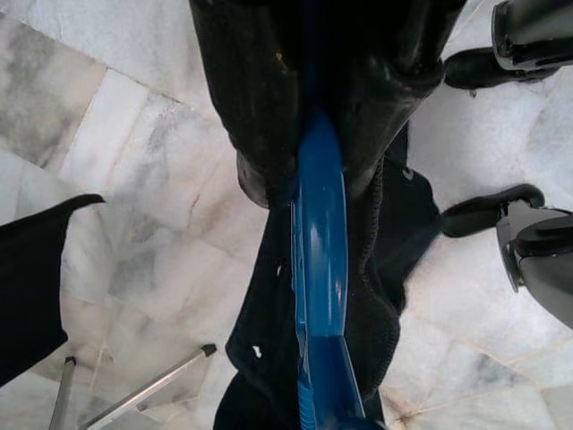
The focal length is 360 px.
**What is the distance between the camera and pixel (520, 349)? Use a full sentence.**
Pixel (520, 349) is at a depth of 32.4 inches.

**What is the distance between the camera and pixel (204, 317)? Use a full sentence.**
Pixel (204, 317) is at a depth of 32.1 inches.

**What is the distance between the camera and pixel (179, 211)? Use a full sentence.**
Pixel (179, 211) is at a depth of 31.4 inches.

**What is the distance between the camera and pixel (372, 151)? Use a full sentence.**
Pixel (372, 151) is at a depth of 2.6 inches.

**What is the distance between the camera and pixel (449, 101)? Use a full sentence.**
Pixel (449, 101) is at a depth of 25.9 inches.

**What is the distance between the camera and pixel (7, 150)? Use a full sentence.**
Pixel (7, 150) is at a depth of 30.4 inches.

